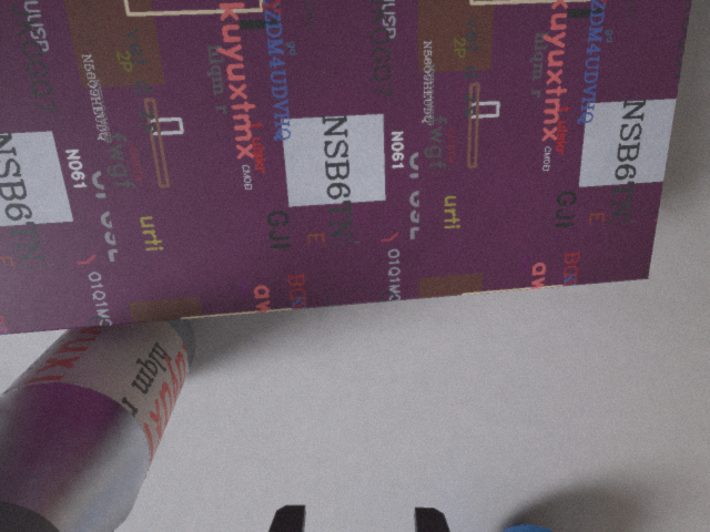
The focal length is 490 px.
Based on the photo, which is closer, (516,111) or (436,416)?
(516,111)

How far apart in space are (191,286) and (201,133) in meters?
0.04

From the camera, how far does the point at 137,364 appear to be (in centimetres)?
15.1

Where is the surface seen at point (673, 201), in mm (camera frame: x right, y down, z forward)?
(134, -27, 205)

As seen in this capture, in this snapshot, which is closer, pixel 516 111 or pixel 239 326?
pixel 516 111

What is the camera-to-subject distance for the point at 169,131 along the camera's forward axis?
0.13 m

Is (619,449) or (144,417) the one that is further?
(619,449)

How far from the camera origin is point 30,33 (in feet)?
0.40

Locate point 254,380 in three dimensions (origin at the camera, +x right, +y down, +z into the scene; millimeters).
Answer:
(-43, 49, 210)

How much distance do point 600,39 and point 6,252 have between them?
0.18m

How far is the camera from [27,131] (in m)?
0.13

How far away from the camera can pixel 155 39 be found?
0.12 m

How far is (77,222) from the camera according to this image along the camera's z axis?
13.7cm

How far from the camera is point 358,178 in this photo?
0.464 feet

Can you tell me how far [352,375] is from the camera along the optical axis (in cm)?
21.4

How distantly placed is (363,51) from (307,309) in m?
0.11

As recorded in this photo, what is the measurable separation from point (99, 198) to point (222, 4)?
6.1 cm

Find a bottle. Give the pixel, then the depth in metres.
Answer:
[89,425], 0.121 metres
